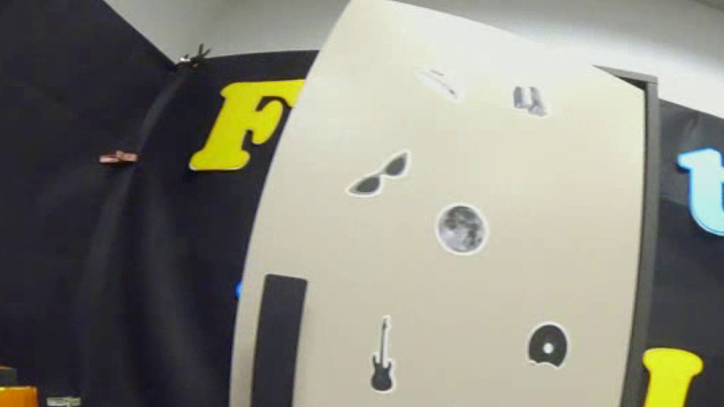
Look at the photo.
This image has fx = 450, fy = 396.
Prompt: Which of point [697, 184] or point [554, 87] is the shorter distance from the camera? Reply in plain English.
Response: Point [554, 87], it seems.

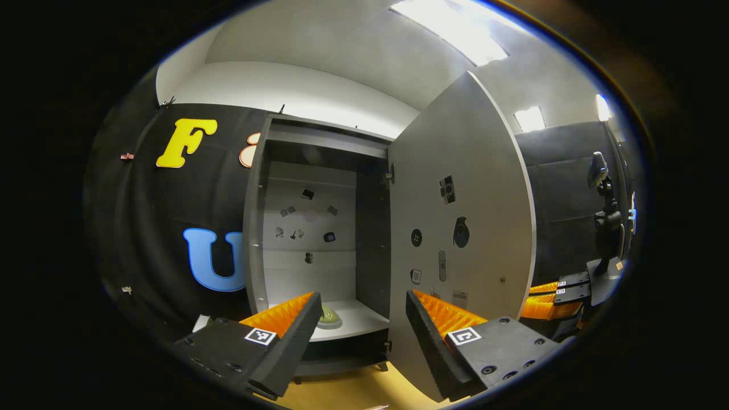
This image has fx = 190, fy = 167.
Prompt: Which of point [302, 191] or point [511, 199] is the shorter distance from the camera? Reply in plain English.
Response: Point [511, 199], it seems.

